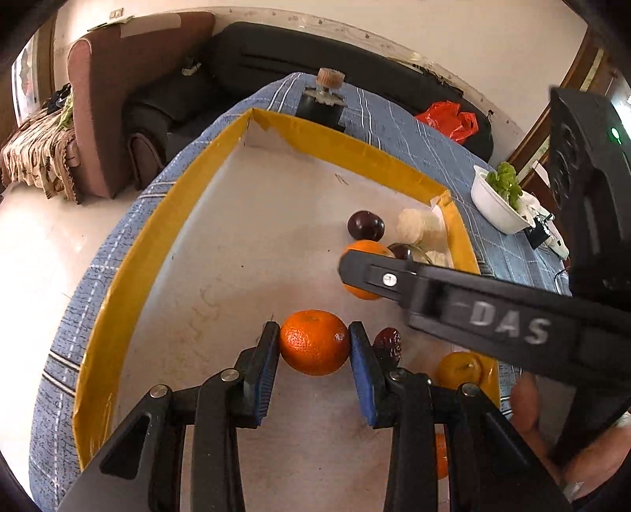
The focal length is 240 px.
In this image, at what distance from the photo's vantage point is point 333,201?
8.30 inches

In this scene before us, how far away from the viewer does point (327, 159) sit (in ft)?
0.752

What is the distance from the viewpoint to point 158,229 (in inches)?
4.29

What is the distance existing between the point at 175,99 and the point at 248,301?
115.8 centimetres

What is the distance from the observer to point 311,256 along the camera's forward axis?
172 mm

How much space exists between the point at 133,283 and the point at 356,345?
109 mm

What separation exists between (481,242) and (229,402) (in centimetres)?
34.5

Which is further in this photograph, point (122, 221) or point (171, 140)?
point (171, 140)

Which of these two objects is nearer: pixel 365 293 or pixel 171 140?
pixel 365 293

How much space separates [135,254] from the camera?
91 mm

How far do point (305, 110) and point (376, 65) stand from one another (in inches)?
48.07

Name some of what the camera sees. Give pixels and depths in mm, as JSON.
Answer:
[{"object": "yellow-rimmed tray", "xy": [166, 213], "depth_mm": 113}, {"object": "red bag", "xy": [448, 118], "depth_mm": 809}, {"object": "plain tangerine", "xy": [314, 342], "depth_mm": 101}]

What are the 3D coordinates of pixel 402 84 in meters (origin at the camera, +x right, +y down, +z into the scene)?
(0.501, -1.029, 1.031)

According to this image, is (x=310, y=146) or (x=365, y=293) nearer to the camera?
(x=365, y=293)

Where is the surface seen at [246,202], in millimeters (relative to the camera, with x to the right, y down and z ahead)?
(-52, -48, 177)

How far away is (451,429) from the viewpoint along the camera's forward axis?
2.20 inches

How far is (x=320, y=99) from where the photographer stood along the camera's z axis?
245 millimetres

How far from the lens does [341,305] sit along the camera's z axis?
0.158m
